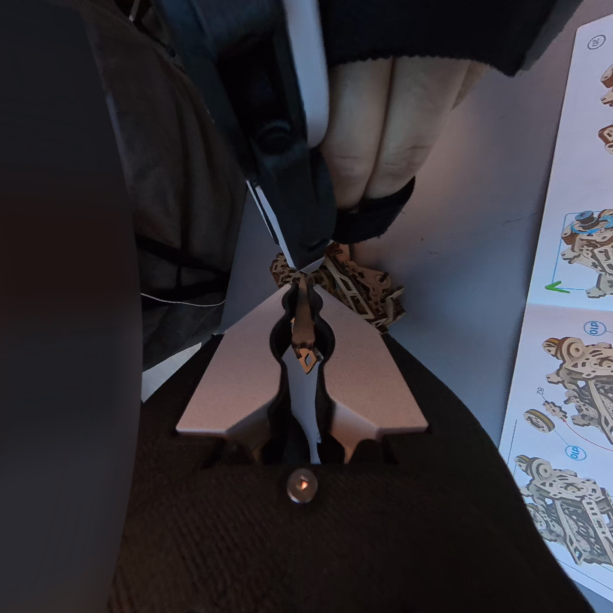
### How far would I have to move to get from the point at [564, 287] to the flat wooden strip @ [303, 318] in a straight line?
0.151 metres.

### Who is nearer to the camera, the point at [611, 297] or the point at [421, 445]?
The point at [421, 445].

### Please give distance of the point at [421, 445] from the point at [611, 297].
0.156 metres.

